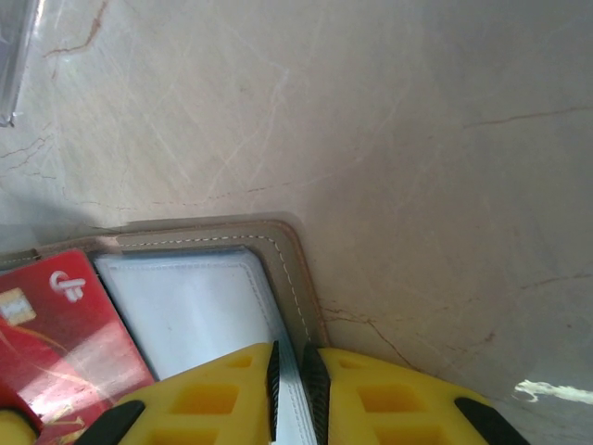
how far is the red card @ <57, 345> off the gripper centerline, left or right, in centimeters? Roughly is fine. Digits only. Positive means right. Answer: -8
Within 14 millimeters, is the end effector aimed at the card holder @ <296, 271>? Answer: No.
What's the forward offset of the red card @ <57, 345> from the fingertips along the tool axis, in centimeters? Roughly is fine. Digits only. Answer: 2
